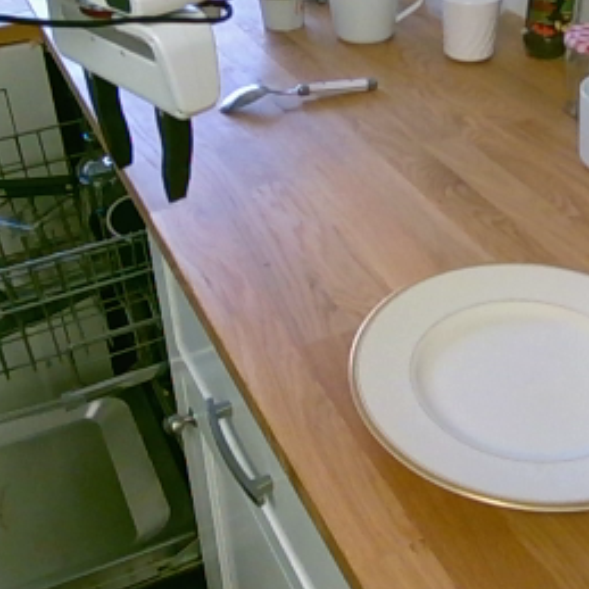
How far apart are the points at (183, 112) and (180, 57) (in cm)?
4.3
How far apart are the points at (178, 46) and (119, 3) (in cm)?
5.1
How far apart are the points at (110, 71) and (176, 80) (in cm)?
10.4
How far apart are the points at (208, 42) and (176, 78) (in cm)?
3.8
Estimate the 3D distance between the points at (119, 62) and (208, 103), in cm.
8.9
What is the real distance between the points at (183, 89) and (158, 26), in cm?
4.9
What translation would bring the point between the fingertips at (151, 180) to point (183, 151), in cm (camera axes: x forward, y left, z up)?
-5.7, -4.2, 2.2
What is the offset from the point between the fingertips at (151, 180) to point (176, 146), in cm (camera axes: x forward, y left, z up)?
-6.5, -3.8, 2.5
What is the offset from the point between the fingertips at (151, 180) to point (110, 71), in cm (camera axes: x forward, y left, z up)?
-6.7, 1.5, 8.6
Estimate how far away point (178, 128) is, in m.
0.712
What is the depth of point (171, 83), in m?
0.648
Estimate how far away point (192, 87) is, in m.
0.658
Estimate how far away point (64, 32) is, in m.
0.753
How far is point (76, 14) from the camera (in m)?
0.729
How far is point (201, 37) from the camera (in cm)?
65.3
